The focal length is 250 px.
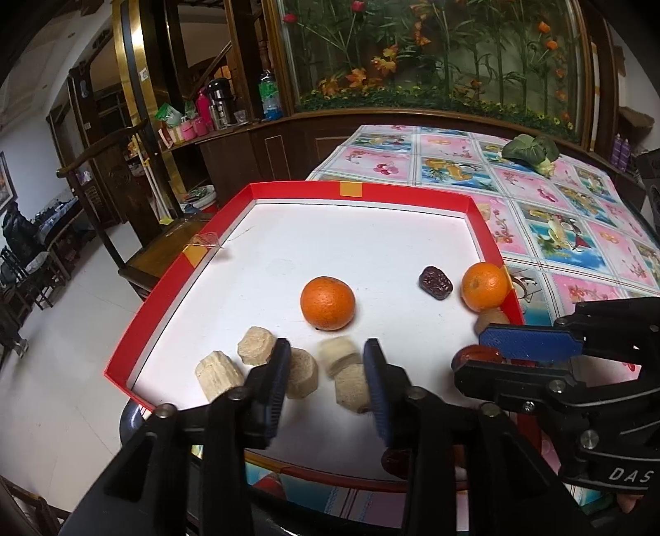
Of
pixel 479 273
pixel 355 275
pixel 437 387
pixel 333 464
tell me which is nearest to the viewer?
pixel 333 464

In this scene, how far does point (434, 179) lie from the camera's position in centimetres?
33.7

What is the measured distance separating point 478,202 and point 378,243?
174 mm

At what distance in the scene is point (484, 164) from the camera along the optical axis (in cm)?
38.3

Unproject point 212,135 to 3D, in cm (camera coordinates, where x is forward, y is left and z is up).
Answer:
(126.5, 70.5, 88.6)

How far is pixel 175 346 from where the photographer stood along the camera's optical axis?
16.0 centimetres

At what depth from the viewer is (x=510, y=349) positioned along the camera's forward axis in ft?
0.343

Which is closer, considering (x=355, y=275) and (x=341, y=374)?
(x=341, y=374)

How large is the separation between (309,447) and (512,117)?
1.553m

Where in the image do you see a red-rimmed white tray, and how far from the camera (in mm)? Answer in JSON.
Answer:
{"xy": [157, 289], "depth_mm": 167}

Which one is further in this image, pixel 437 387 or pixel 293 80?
pixel 293 80

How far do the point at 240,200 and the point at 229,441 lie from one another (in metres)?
0.263

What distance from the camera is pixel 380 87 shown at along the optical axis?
103.0cm

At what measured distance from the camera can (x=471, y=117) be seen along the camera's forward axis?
0.921m

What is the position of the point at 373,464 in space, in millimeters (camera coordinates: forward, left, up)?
(102, -23, -93)

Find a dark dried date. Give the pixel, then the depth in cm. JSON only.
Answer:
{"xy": [435, 283], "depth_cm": 16.6}

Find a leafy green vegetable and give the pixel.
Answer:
(530,151)

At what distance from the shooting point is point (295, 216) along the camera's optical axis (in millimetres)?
268

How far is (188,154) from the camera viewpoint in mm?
1595

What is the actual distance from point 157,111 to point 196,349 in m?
1.927
